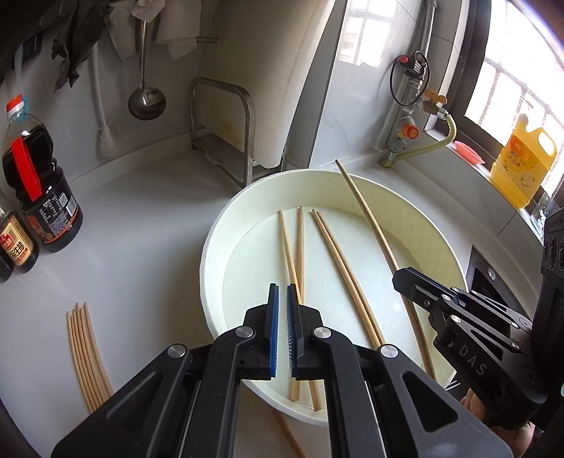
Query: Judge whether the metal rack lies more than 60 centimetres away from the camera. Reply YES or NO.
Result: NO
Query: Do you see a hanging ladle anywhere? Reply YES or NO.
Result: YES
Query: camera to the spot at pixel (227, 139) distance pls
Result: roughly 31.5 centimetres
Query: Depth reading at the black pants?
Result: black pants not found
